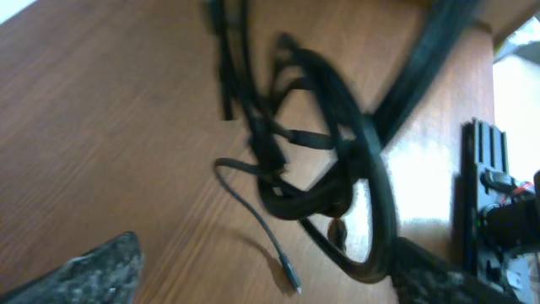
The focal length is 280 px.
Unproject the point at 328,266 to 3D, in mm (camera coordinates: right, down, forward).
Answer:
(71, 140, 336)

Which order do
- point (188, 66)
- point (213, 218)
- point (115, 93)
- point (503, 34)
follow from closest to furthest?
1. point (213, 218)
2. point (115, 93)
3. point (188, 66)
4. point (503, 34)

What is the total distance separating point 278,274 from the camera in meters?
0.32

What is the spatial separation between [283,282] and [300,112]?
0.24m

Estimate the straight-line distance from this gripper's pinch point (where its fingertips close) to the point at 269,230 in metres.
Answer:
0.25

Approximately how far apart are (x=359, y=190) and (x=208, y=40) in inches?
13.69

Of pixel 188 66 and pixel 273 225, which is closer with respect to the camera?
pixel 273 225

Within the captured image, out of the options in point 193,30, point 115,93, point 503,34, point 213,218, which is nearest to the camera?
point 213,218

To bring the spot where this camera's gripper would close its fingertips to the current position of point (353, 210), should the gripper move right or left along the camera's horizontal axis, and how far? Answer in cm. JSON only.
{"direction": "right", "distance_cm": 11.5}

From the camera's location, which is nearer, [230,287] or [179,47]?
[230,287]

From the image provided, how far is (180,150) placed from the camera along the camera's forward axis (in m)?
0.37

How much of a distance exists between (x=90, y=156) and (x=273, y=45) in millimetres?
340

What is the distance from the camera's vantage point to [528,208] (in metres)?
0.32

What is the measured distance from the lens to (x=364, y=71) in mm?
504

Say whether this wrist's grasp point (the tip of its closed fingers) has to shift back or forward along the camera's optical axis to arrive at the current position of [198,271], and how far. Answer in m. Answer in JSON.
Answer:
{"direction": "forward", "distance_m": 0.212}

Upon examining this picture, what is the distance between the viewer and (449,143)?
1.524 ft

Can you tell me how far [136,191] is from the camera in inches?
13.14

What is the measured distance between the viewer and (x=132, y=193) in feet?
1.09

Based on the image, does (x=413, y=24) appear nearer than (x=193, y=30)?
No

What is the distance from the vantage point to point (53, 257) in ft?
0.94

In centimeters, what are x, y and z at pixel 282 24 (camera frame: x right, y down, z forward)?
(2.2, -24.4, 52.1)

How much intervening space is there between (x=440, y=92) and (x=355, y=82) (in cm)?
17.7

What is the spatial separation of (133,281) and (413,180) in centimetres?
42.0

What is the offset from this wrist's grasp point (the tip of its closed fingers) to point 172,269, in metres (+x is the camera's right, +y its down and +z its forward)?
(-0.108, 0.096, 0.208)

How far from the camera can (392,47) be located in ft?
1.81

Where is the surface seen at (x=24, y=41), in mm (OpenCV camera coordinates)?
(-363, -163, 400)

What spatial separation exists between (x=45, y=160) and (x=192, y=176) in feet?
0.58
